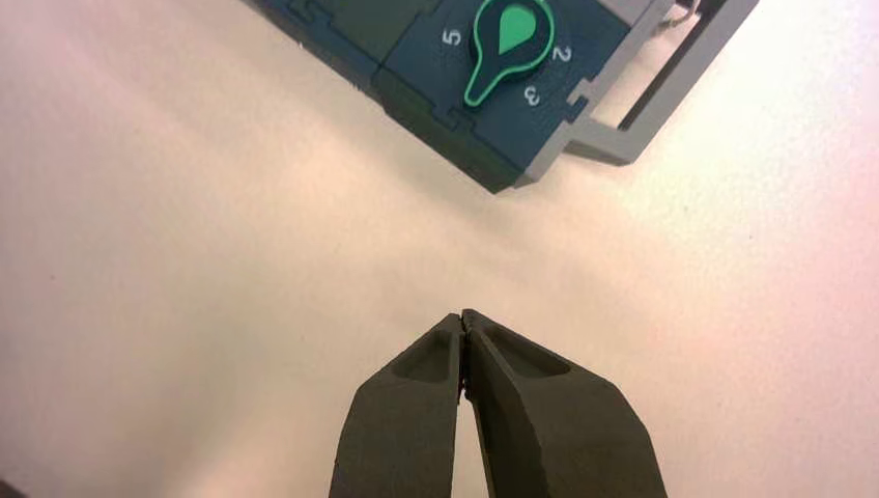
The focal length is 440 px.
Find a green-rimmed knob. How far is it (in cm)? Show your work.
Position in the image: (514, 23)
Endpoints: (476, 49), (544, 58)
Apparent span = √((544 - 476)² + (58 - 49)²) = 69 px
True span ≈ 3.6 cm
Distance = focal length · true span / apparent span = 440 · 3.6 / 69 = 23.0 cm
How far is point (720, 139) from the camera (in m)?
0.332
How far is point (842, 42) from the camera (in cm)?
32.5
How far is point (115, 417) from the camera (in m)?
0.355
